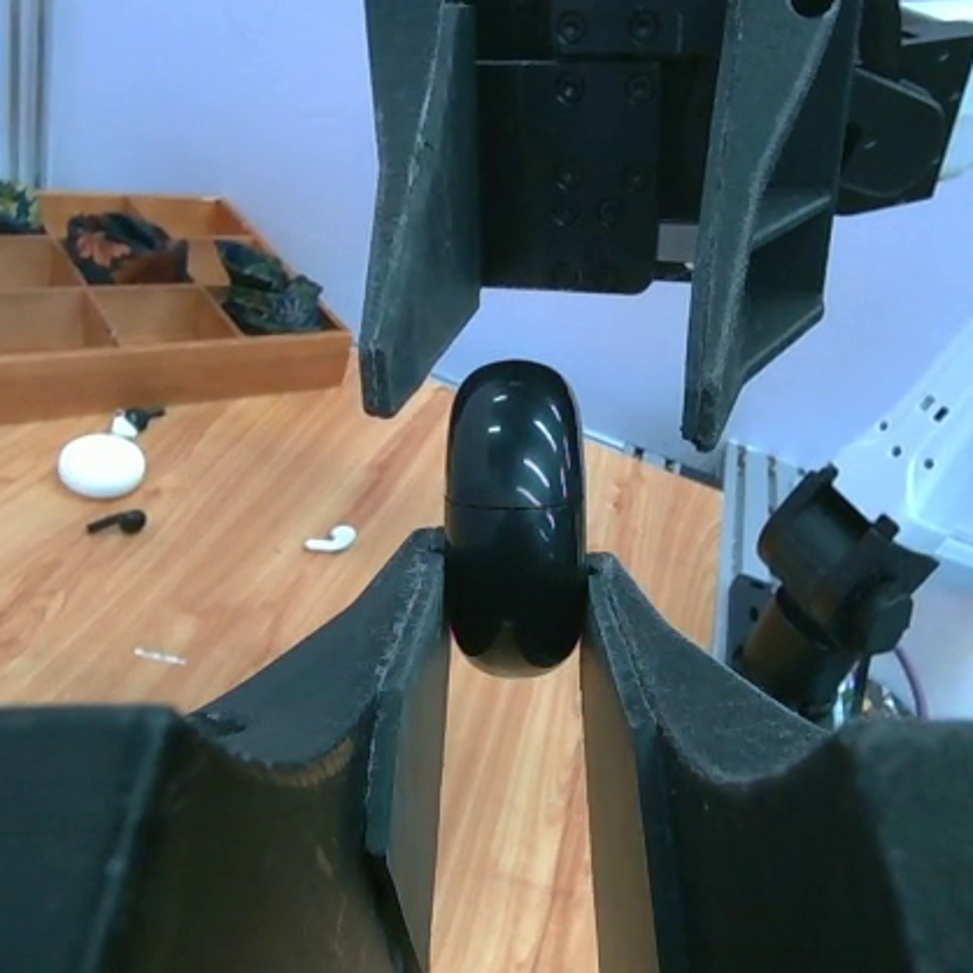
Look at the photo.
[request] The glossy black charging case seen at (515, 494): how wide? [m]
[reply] 0.019
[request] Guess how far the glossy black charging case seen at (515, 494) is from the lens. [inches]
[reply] 4.8
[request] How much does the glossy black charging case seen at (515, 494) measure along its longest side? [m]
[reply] 0.044
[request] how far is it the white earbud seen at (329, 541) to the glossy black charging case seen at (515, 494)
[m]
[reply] 0.474
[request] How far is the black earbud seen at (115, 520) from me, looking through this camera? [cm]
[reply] 52.9
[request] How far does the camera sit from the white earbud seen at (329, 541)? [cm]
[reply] 57.7
